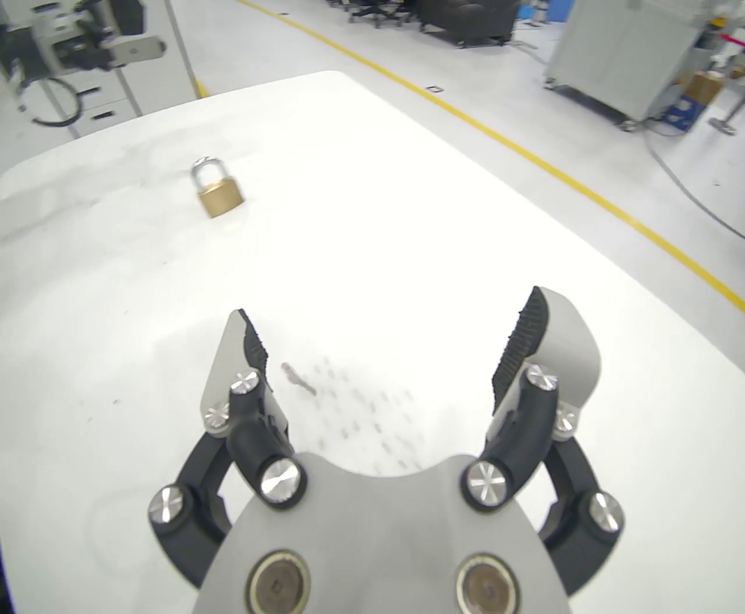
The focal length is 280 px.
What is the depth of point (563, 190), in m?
1.684
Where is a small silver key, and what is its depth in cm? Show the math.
Pixel: (297, 379)
Endpoints: (281, 364), (312, 395)
Apparent span = sqrt((312 - 281)**2 + (395 - 364)**2) = 44 px
Physical span ~ 3.7 cm
Depth = focal length * physical span / apparent span = 280 * 3.7 / 44 = 23.5 cm
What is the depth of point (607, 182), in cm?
177.8
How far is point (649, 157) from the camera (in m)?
2.035
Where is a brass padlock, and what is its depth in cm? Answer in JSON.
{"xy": [216, 192], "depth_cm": 30.6}
